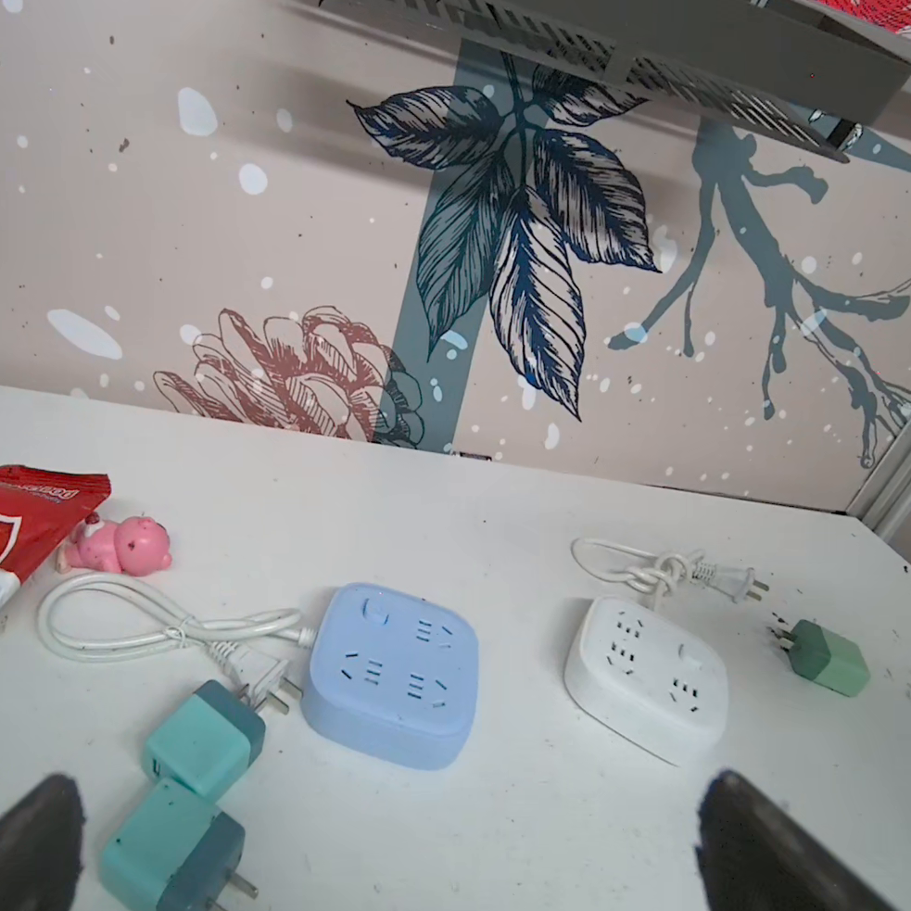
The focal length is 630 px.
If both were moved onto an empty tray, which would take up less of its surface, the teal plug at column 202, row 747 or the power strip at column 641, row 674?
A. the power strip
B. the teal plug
B
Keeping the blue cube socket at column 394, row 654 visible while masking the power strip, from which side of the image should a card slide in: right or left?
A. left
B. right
B
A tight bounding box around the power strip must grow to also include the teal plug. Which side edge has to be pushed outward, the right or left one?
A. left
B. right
A
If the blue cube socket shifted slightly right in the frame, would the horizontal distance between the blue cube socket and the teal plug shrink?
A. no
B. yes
A
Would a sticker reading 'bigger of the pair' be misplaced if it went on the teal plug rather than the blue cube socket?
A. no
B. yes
B
